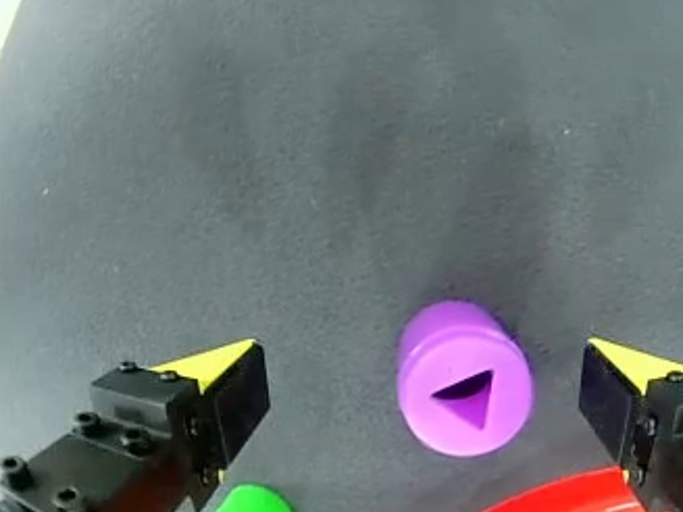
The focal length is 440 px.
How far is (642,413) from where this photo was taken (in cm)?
6.4

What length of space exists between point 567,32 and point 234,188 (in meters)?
0.137

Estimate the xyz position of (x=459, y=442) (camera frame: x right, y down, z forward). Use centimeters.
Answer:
(2.4, 4.2, 8.8)

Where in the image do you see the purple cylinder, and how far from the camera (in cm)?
(465, 379), 9.2 cm

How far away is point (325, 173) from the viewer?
0.489 feet

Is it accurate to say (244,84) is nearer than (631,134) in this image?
No

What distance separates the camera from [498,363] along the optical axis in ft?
0.286

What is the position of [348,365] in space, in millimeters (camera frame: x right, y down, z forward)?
(1, 37, 146)

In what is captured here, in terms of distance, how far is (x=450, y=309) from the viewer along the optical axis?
0.416 feet

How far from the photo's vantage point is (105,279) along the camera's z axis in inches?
6.63

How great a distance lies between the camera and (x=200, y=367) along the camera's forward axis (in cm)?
10.1

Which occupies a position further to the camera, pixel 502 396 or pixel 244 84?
pixel 244 84

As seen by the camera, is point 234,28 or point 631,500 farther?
point 234,28

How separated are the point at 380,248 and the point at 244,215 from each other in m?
0.050

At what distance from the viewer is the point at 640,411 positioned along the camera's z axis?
0.211ft

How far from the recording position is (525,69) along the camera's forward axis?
13.5cm

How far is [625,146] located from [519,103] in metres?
0.042

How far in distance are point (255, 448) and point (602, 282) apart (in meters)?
0.138
